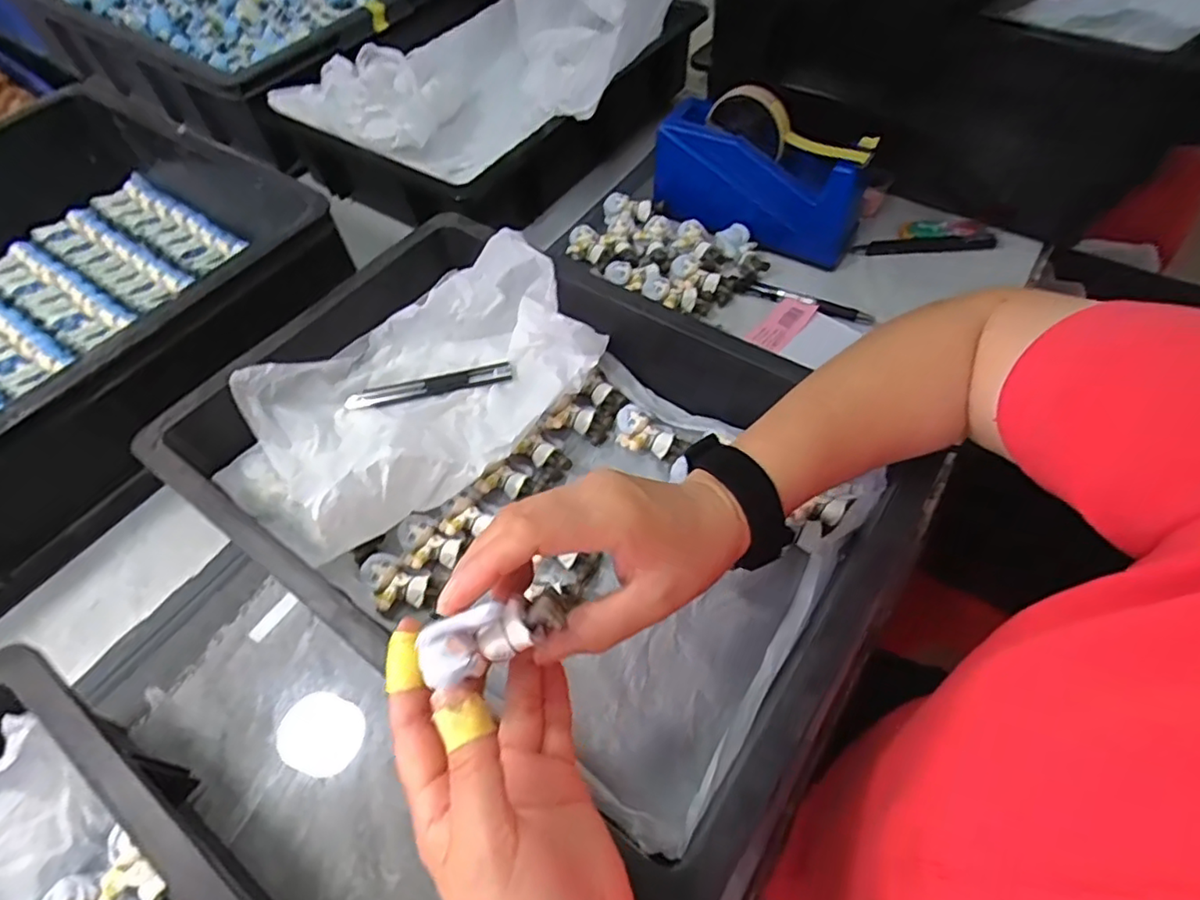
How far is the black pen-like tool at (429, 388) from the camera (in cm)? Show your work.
Opposite edges: (344, 404), (513, 369)
Real span across the line of sight ≈ 14.4 cm
Span in the image = sqrt((513 - 344)^2 + (404 - 369)^2) = 173 px
Focal length ≈ 620 px
Distance from the camera = focal length * real span / span in the image = 620 * 14.4 / 173 = 51.6 cm
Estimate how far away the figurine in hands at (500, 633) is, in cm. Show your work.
Opposite edges: (418, 666), (566, 609)
Real span across the line of sight ≈ 6.4 cm
Span in the image = sqrt((566 - 418)^2 + (666 - 609)^2) = 159 px
Distance from the camera = focal length * real span / span in the image = 620 * 6.4 / 159 = 25.0 cm
